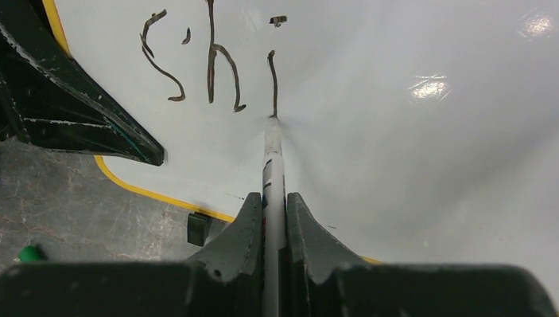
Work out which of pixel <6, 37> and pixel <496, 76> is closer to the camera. pixel <496, 76>
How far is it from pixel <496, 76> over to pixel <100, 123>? 0.207 m
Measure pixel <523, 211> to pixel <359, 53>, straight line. 0.124 m
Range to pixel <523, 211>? 0.180 m
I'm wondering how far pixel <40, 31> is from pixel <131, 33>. 0.049 m
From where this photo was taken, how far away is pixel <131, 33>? 0.169 m
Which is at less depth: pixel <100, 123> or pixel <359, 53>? pixel <359, 53>
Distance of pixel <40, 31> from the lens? 0.173 m
